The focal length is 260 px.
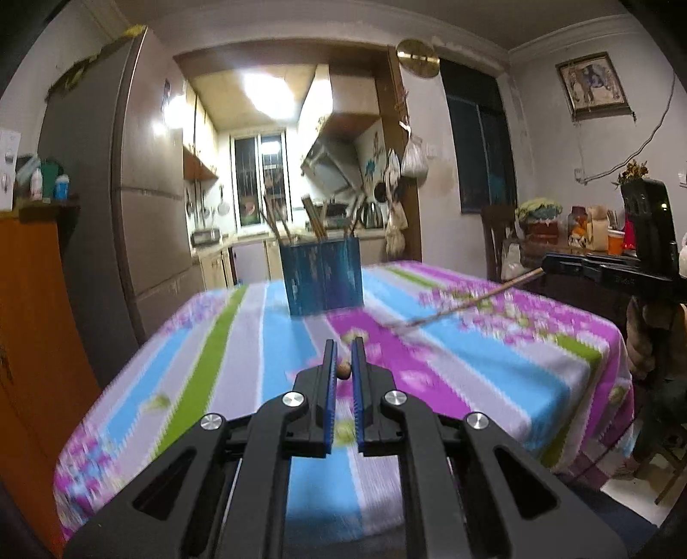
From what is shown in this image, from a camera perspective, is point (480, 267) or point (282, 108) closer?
point (480, 267)

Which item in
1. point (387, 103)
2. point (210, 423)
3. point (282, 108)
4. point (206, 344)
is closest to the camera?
point (210, 423)

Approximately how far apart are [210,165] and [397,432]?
3.123m

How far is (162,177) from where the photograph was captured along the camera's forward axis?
31.84 inches

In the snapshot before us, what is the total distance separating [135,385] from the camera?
261mm

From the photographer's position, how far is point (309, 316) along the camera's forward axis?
487 mm

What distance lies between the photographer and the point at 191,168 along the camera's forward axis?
2206 millimetres

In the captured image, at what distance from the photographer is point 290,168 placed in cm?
332.7

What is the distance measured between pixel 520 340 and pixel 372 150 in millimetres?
2007

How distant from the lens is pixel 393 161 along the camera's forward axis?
5.014 ft

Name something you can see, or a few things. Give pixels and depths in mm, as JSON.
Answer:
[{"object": "blue holder", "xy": [323, 280], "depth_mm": 479}, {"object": "desk", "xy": [536, 366], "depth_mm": 233}]

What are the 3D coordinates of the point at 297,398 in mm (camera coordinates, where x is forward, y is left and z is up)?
(75, 15, -35)

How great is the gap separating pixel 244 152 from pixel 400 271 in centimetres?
328.9

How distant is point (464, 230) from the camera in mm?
1667

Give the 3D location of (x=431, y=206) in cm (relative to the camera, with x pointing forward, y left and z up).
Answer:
(154.9, -54.2, 48.8)

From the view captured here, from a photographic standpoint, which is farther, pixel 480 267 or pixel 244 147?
pixel 244 147

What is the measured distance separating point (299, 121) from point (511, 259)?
111.38 inches

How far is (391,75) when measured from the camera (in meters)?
1.313
